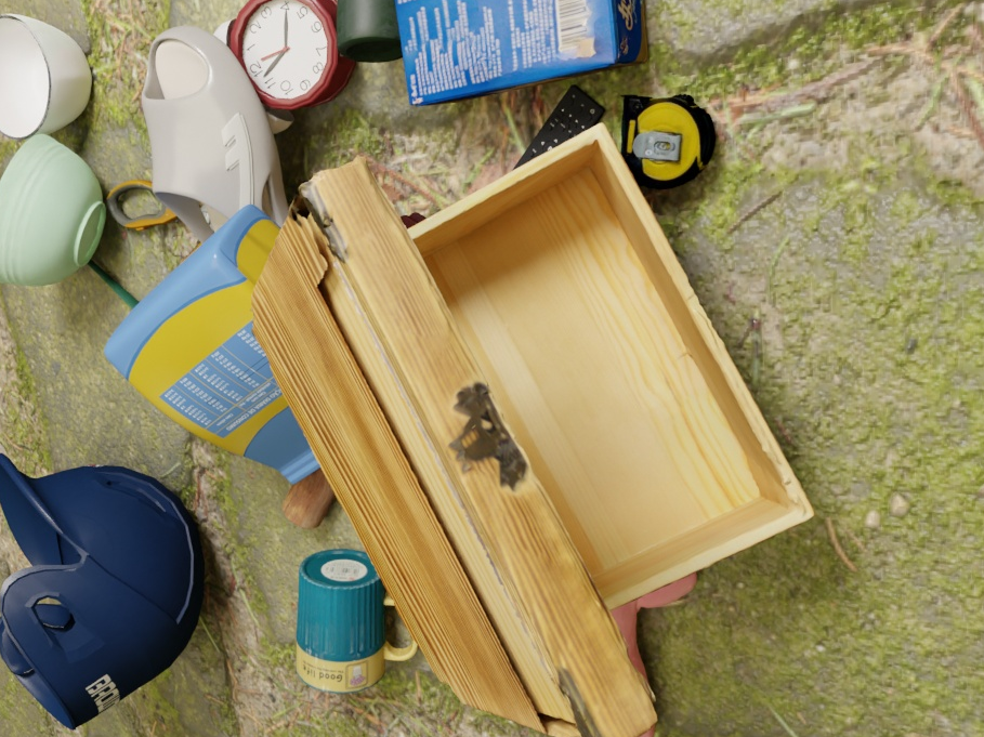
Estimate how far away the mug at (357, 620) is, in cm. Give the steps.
Edge pixels: (354, 549), (354, 692)
Real size ≈ 13.1 cm
Apparent size = 692 - 549 = 143 px
Focal length ≈ 990 px
Depth = focal length × real size / apparent size = 990 × 13.1 / 143 = 90.7 cm
